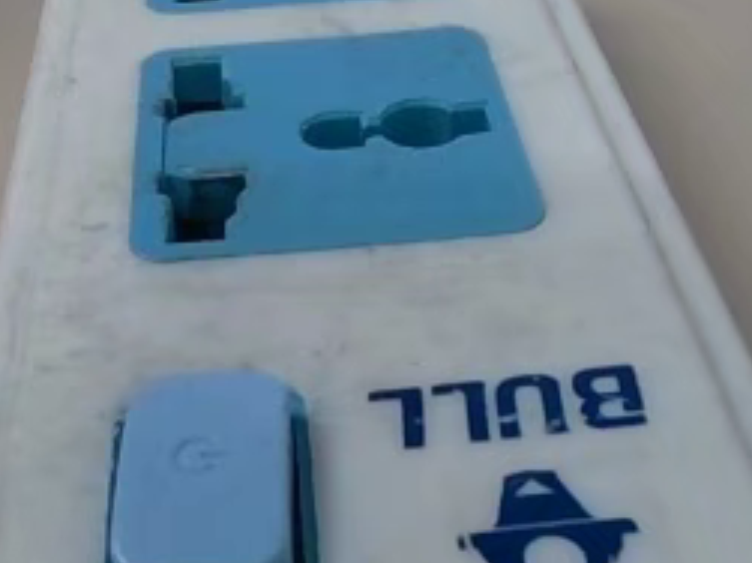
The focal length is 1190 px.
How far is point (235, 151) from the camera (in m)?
0.098
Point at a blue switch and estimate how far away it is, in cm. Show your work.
Position in the image: (202, 555)
Opposite edges: (115, 500), (295, 500)
Apparent size = 295 − 115 = 180 px
Physical size ≈ 1.0 cm
Distance = focal length × physical size ÷ apparent size = 1190 × 1.0 ÷ 180 = 6.6 cm
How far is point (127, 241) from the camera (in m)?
0.090
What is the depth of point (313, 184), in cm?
9.5
